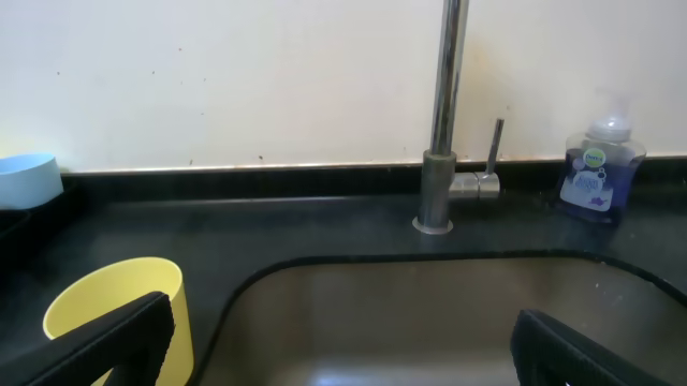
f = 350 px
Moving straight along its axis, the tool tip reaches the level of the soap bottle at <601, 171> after 10.4 inches.
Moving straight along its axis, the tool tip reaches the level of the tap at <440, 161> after 9.7 inches.
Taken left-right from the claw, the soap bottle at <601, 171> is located 9.9 inches to the right.
